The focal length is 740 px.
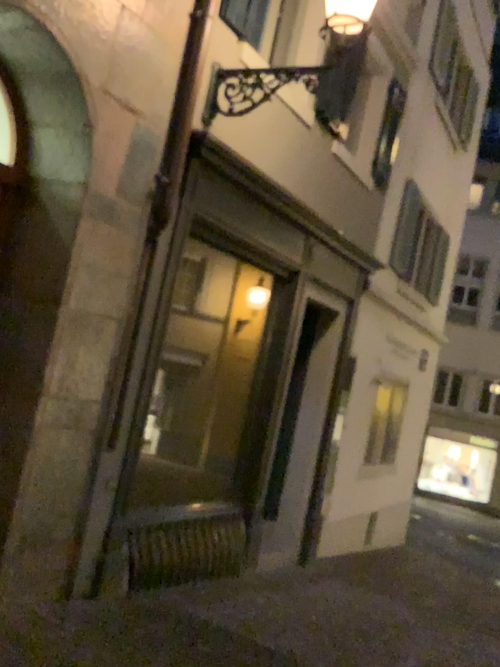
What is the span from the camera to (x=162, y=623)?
458 centimetres

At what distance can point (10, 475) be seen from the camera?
4264mm

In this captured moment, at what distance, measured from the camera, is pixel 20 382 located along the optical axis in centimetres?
432

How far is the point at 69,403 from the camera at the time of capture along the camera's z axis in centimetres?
447

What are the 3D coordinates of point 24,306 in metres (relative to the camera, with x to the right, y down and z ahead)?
(-1.32, -0.16, 4.38)

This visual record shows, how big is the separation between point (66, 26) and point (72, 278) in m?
1.37

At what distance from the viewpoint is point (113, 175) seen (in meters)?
4.54

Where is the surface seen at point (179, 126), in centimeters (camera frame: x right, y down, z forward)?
(-47, -137, 491)

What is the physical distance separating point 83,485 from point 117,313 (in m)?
1.10

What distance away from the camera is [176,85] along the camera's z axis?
4834 mm

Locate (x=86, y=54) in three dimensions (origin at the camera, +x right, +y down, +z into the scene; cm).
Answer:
(-91, -156, 416)

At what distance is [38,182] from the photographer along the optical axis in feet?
14.6

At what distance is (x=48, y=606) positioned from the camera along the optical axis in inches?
168

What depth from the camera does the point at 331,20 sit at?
189 inches
